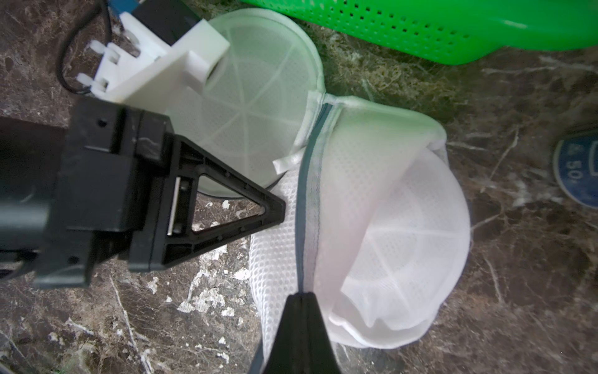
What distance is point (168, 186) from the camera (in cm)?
10.1

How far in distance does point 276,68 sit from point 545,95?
0.701 feet

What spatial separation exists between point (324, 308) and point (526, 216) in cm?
17.8

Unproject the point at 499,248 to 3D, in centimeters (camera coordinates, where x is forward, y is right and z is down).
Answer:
(16.8, 16.3, 4.6)

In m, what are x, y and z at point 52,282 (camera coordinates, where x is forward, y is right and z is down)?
(0.076, -0.088, 0.032)

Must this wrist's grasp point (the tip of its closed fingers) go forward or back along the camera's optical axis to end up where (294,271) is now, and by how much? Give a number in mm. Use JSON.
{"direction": "forward", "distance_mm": 27}

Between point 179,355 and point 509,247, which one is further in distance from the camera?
point 179,355

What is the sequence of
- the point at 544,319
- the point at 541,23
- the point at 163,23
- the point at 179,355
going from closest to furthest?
the point at 541,23 → the point at 163,23 → the point at 544,319 → the point at 179,355

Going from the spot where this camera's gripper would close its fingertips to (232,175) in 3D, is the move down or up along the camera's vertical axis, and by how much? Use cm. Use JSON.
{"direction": "up", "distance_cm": 5.7}

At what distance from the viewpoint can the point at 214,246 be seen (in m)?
0.114

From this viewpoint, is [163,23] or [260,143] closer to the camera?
[163,23]

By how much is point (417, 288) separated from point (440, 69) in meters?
0.165

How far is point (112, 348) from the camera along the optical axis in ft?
0.823

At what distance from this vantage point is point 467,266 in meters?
0.173

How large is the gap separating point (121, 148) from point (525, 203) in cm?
26.5

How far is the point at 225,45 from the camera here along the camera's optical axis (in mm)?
135

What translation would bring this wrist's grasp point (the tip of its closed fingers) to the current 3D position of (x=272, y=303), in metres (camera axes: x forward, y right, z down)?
(0.026, -0.015, 0.012)

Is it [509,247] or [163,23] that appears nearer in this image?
[163,23]

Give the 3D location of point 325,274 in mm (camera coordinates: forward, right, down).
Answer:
(112, 16, 43)

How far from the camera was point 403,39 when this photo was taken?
14.9cm

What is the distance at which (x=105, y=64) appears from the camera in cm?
12.8

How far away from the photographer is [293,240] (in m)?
0.131

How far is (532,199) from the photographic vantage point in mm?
163

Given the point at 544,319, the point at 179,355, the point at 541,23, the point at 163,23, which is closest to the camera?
the point at 541,23

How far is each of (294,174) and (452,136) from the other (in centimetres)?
13.5

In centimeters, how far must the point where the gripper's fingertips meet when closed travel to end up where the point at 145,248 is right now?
7.4

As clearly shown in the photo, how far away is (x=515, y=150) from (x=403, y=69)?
0.105 metres
